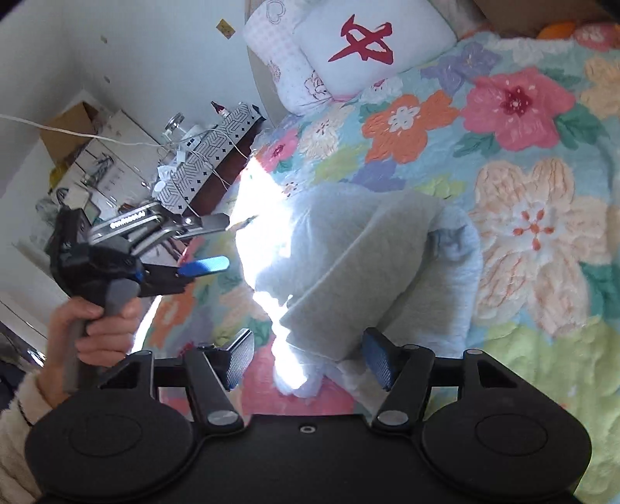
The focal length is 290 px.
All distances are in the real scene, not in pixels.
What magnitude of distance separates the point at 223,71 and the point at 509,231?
4.600 ft

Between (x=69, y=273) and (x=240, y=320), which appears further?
(x=240, y=320)

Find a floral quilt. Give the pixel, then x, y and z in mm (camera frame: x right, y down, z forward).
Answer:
(523,163), at (184, -91, 186)

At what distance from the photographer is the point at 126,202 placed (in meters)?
1.549

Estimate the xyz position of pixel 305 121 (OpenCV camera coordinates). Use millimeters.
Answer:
(-6, -375, 668)

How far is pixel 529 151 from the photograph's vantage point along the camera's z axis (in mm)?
187

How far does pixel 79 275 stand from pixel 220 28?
46.27 inches

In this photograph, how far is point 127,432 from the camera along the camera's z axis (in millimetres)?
46

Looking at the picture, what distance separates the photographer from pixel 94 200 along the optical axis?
215.4 cm

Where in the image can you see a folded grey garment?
(360, 271)

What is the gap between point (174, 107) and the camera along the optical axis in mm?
1627

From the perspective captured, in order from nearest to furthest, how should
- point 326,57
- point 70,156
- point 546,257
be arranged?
point 546,257 → point 326,57 → point 70,156

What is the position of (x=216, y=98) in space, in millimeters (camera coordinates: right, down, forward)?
(-490, -923, 1316)

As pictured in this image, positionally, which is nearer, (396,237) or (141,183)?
(396,237)

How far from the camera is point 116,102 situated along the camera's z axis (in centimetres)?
202.4

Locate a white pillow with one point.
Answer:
(372, 47)

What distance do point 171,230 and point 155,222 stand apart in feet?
0.052

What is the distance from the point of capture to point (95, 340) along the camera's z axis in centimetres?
20.0

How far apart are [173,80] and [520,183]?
1.860 metres

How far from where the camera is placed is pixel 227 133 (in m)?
1.234
